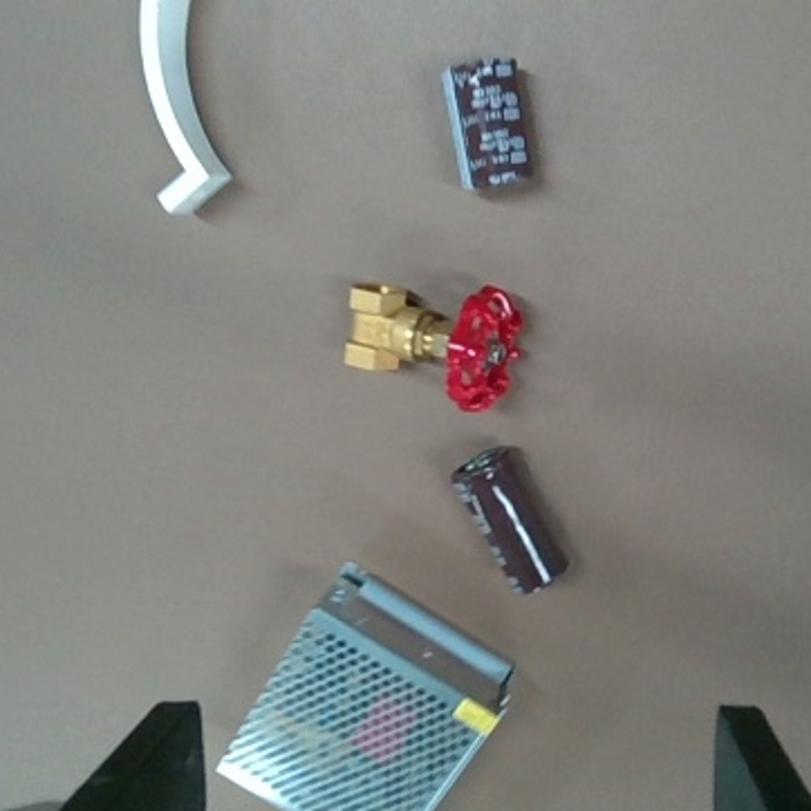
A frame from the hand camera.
fingertips to the red valve at (489, 323) along approach axis = 189 mm
tip-to-dark cylindrical capacitor at (493, 482) offset = right 1 mm, up 18 mm and forward 218 mm
left-right and up-down from the gripper's centerline to the red valve at (489, 323) = right 0 mm and up 86 mm
